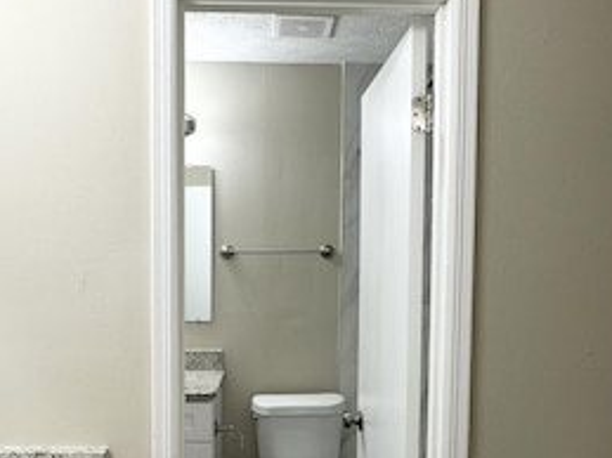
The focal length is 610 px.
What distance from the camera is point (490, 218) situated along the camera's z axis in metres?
1.41

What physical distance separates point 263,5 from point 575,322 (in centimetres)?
101

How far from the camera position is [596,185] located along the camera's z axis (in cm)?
145

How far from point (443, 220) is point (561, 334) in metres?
0.38

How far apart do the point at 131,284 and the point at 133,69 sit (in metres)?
0.47

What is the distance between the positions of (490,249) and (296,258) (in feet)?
5.23

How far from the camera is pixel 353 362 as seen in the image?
2877mm

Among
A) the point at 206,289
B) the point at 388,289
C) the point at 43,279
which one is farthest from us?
the point at 206,289

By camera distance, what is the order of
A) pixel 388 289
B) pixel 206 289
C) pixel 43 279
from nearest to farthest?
pixel 43 279 < pixel 388 289 < pixel 206 289

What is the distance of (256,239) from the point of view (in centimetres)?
292

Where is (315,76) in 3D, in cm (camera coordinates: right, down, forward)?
(3, -69, 302)

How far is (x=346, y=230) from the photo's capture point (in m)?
2.95

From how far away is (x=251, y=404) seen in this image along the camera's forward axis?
278cm

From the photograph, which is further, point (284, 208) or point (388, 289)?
point (284, 208)

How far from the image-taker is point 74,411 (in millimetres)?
1296

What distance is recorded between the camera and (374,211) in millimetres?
1877

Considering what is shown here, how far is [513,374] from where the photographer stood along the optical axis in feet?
4.58

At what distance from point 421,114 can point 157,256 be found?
2.33 ft

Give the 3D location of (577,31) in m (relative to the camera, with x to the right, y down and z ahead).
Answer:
(0.59, -0.42, 1.46)

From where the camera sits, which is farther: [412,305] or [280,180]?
[280,180]

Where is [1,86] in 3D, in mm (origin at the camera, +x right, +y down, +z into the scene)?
(-669, -303, 1332)

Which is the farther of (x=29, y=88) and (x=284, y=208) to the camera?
(x=284, y=208)

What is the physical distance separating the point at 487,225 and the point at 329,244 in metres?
1.57
